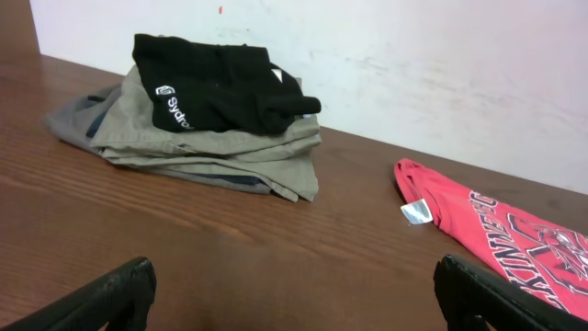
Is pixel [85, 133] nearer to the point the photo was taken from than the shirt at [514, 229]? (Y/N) Y.
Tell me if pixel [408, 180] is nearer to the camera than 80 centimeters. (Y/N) Y.
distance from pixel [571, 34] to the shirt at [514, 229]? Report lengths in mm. 356 millimeters.
